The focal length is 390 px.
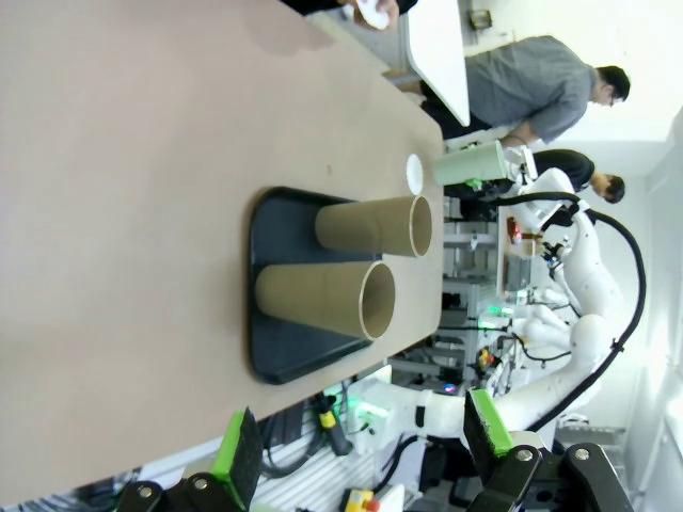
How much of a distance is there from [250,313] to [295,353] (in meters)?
0.113

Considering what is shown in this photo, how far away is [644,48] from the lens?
2.313m

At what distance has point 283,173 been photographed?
1.680 feet

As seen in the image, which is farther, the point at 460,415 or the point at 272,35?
the point at 460,415

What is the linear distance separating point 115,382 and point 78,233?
145 millimetres

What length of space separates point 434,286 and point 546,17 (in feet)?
11.217

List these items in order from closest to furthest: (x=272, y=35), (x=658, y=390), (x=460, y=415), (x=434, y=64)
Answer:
(x=272, y=35) < (x=460, y=415) < (x=434, y=64) < (x=658, y=390)

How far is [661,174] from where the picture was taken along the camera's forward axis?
115.18 inches

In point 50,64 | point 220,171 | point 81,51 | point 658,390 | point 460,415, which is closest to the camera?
point 50,64

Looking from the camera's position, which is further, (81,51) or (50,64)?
(81,51)

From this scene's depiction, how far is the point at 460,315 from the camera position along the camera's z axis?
2240mm

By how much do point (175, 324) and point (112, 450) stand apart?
151 mm

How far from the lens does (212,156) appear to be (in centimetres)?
41.0

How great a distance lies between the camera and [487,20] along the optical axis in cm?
312.1

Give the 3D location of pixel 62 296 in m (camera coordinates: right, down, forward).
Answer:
(-0.241, 0.029, 0.272)

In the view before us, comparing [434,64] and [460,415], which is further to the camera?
[434,64]

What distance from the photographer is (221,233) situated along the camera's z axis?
1.405 ft

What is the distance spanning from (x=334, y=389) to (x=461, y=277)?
1878 millimetres

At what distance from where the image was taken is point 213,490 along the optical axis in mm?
86

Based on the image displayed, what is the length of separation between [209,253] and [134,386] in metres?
0.167

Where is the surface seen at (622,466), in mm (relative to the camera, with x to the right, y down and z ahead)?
(3328, 2430, 3259)

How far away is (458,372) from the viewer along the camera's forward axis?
2.336 meters

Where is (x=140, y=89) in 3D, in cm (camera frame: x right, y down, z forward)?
(-20.0, -17.2, 32.1)
